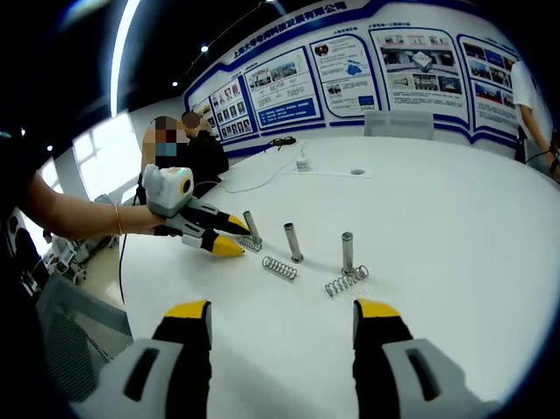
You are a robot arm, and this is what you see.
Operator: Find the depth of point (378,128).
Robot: 88.2cm
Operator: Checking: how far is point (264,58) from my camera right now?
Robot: 202.0cm
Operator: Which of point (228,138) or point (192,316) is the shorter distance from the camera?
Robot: Point (192,316)
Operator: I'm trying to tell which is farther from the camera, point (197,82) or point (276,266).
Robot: Point (197,82)
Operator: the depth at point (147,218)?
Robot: 24.6cm
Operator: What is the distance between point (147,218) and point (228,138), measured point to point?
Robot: 366.5cm
